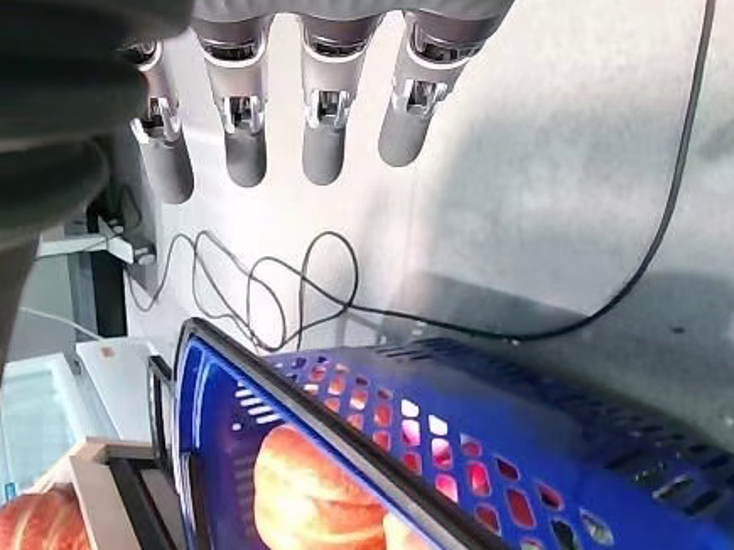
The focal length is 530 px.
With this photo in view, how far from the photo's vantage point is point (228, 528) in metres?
0.53

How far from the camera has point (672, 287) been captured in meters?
0.51

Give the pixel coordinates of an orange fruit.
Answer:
(314,510)

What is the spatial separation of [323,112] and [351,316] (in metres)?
0.70

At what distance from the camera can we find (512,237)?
62.1cm

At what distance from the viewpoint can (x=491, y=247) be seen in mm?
641

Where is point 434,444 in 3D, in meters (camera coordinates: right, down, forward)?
(0.039, 0.100, 0.317)

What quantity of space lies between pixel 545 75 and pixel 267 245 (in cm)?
65.1

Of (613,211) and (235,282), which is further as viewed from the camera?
(235,282)

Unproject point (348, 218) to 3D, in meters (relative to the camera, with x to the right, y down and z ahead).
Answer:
(-0.031, -0.087, 0.853)

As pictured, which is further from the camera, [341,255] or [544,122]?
[341,255]

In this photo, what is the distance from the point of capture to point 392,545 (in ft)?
1.23

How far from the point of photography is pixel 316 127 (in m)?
0.18

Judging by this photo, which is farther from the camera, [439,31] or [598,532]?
[598,532]

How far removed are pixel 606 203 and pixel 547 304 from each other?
112 mm

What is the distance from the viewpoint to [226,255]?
1.25 m

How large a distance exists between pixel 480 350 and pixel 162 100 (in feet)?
1.86

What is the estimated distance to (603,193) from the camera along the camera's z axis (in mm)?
557
